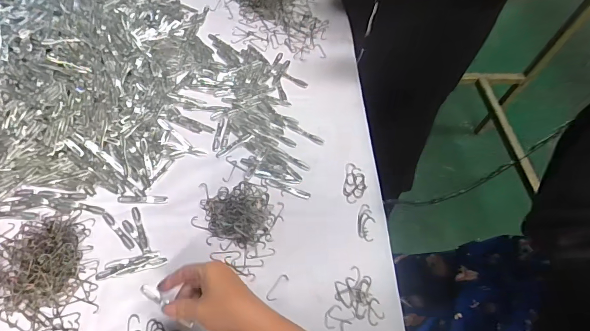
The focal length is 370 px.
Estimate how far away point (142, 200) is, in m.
0.540
